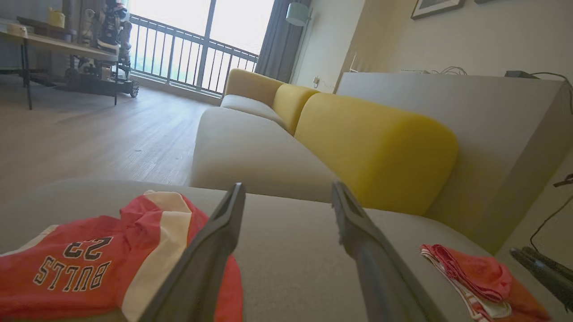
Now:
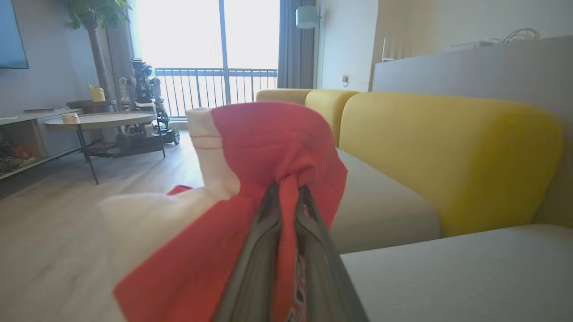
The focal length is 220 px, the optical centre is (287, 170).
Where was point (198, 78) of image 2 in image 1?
[175, 38]
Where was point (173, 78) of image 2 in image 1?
[147, 31]
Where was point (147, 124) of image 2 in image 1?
[105, 67]
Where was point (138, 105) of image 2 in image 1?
[99, 44]
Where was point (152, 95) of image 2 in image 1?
[119, 38]
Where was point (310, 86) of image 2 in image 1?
[286, 81]
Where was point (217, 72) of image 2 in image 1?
[196, 39]
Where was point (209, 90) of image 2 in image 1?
[184, 54]
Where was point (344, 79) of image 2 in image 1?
[316, 81]
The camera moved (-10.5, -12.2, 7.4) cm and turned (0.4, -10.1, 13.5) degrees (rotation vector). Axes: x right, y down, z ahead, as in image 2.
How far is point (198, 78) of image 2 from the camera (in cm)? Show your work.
Same point in image 1: (175, 38)
Lens distortion: small
Without the rotation = (175, 38) rotated by (-0.4, 10.1, -13.5) degrees = (196, 73)
Parallax in y = 73 - 78 = -5 px, too small to triangulate
Estimated depth: about 357.5 cm
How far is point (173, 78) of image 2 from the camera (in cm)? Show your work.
Same point in image 1: (147, 31)
Lens distortion: small
Without the rotation = (147, 31) rotated by (-0.4, 10.1, -13.5) degrees = (172, 75)
Parallax in y = 75 - 78 = -3 px, too small to triangulate
Estimated depth: about 351.7 cm
